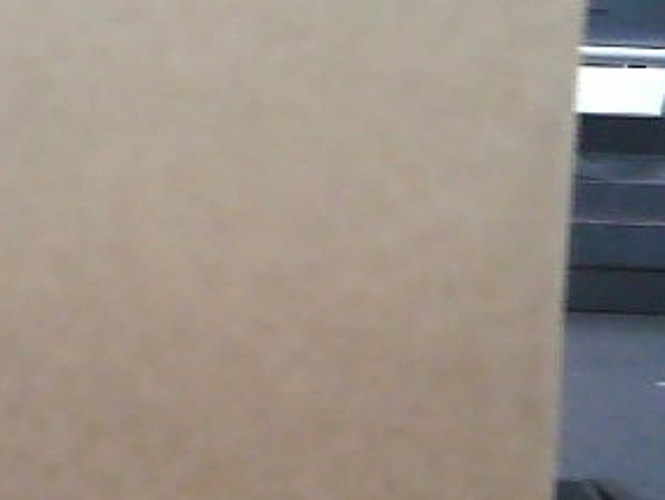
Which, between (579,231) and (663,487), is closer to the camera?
(663,487)

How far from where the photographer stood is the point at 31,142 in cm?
8.3

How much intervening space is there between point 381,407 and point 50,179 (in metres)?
0.030

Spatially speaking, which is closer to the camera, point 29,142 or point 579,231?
point 29,142

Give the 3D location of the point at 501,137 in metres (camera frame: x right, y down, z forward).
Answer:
(0.012, -0.008, 0.088)

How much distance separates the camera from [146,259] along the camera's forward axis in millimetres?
85

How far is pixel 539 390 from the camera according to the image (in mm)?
90

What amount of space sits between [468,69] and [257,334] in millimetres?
25

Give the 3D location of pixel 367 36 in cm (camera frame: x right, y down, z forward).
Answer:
(0.2, -1.5, 8.4)

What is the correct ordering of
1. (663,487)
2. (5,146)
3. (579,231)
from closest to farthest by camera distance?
(5,146) → (663,487) → (579,231)

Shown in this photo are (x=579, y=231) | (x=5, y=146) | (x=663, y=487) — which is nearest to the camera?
(x=5, y=146)

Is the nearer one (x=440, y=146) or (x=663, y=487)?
(x=440, y=146)

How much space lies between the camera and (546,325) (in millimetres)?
90

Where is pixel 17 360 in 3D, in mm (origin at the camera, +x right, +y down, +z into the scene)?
(-23, 8, 84)

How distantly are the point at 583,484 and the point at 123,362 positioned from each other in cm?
4.7

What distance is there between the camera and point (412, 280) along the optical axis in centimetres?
8.7

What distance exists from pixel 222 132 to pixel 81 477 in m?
0.028

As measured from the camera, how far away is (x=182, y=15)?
83 millimetres

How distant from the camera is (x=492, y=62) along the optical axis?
8.6cm

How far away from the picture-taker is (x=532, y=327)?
0.090 m

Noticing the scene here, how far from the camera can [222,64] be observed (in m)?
0.084
